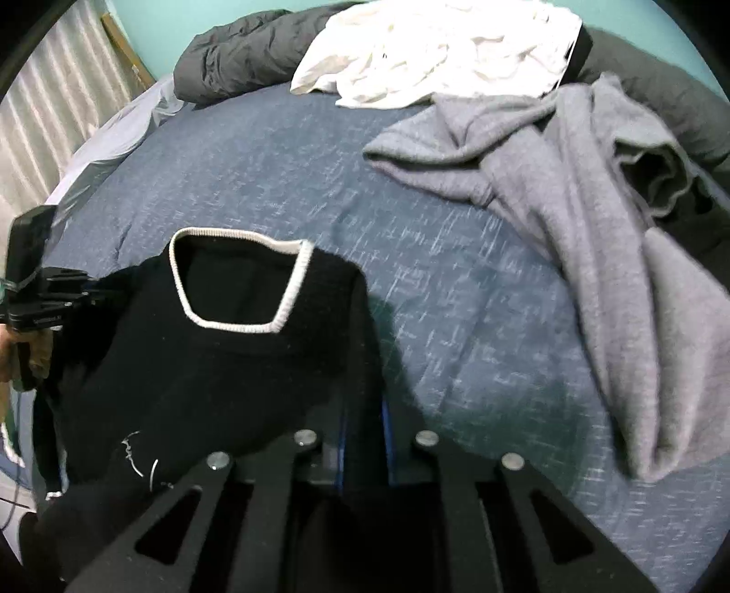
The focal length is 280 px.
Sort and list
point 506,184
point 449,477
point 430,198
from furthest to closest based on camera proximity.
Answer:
point 430,198 → point 506,184 → point 449,477

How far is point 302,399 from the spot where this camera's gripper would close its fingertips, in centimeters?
3.4

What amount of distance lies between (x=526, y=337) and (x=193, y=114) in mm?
946

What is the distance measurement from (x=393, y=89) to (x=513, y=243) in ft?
0.956

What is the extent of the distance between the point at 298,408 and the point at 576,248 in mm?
178

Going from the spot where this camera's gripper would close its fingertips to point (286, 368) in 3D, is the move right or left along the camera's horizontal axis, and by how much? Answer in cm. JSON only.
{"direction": "left", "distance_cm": 4.2}

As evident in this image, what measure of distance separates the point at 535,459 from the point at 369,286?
0.141m

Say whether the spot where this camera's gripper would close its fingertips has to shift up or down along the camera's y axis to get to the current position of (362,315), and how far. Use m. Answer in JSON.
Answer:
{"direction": "up", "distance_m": 0.035}

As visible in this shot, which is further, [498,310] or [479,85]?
[479,85]

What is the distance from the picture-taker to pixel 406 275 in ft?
0.571

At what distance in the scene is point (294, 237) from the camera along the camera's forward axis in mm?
208

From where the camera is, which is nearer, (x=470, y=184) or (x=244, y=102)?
(x=470, y=184)

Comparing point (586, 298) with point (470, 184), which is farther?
point (470, 184)

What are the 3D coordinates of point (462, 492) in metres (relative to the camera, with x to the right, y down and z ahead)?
(0.024, 0.045, 0.056)

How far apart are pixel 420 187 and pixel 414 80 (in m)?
0.234

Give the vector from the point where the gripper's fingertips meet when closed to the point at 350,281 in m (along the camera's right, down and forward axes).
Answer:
(-0.008, -0.053, 0.016)

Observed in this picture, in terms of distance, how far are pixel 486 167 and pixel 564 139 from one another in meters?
0.068

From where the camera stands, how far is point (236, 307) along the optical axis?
0.175 meters

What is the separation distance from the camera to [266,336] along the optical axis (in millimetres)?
151

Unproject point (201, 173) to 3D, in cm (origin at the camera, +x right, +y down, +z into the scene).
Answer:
(-22.8, -19.6, 31.1)

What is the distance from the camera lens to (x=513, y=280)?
157 mm

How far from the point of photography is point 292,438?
0.079m

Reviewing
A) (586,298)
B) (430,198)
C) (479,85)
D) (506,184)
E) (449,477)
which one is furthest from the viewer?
(479,85)

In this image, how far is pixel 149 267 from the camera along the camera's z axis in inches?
8.36

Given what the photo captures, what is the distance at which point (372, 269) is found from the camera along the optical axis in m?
0.181

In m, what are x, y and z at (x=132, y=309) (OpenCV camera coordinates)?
(-0.215, -0.002, 0.196)

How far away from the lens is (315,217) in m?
0.213
